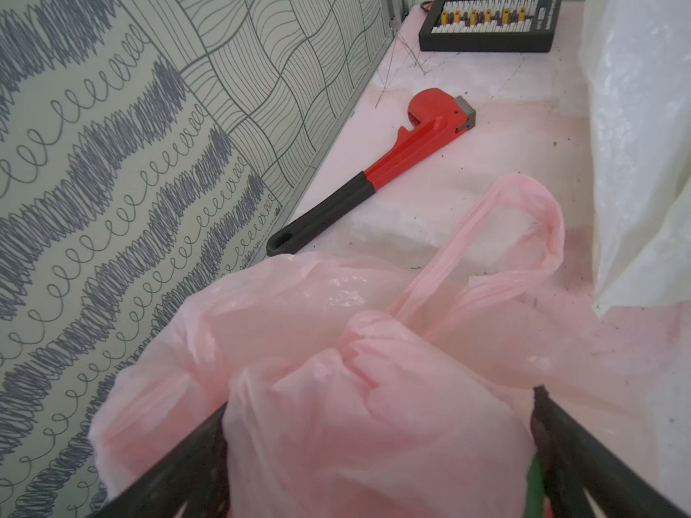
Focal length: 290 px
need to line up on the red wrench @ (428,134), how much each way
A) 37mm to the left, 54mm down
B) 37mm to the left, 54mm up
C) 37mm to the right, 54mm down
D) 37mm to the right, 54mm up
D) 37mm to the right, 54mm up
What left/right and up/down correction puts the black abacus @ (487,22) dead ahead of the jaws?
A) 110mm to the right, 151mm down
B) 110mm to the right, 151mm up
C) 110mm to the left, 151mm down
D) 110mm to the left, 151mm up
B) 110mm to the right, 151mm up
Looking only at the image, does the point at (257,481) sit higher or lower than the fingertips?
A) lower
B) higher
A) lower
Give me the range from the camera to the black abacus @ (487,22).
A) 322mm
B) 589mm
A) 322mm
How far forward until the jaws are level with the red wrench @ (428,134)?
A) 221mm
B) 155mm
A) 221mm
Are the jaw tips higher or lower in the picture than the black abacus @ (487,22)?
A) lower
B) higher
A) lower
